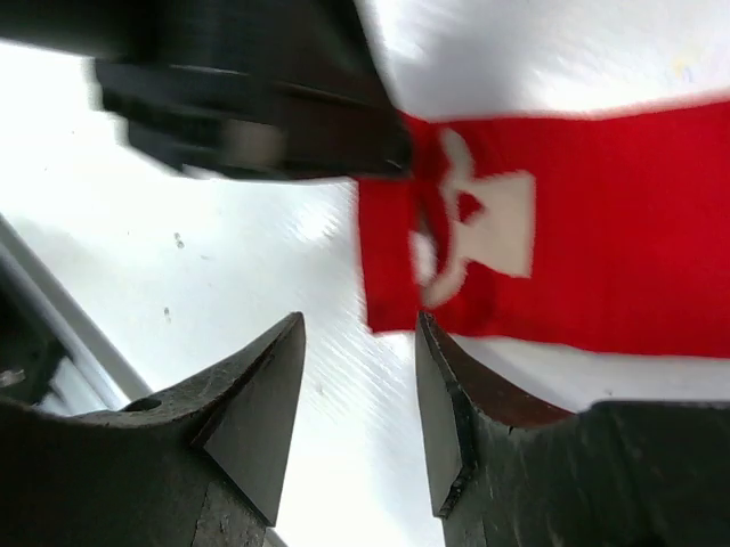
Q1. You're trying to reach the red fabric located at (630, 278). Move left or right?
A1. Right.

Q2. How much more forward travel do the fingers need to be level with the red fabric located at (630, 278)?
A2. About 1.0 centimetres, forward only.

